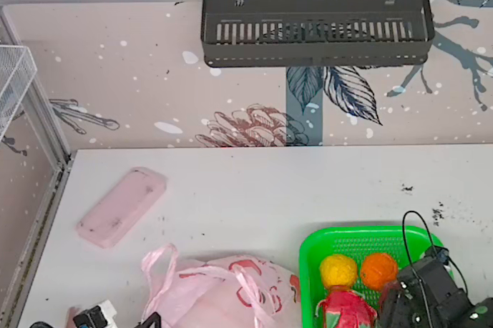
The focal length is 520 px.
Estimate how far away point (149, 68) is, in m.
1.118
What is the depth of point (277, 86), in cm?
117.1
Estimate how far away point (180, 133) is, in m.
1.266
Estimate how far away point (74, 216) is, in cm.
112.8
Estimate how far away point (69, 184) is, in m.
1.203
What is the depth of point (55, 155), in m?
1.263
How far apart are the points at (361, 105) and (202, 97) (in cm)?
36.9
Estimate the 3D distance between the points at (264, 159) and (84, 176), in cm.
42.5
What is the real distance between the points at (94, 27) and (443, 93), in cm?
76.8
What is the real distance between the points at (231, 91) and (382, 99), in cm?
34.9
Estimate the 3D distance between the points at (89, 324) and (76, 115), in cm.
67.2
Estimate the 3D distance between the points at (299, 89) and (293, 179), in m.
0.206
